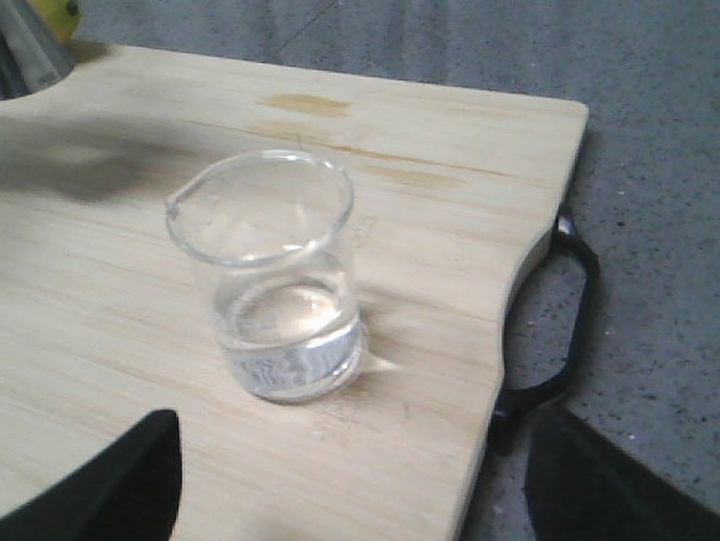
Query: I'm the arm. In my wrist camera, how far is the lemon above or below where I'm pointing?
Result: Up: 88mm
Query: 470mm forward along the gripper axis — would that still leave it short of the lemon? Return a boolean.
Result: False
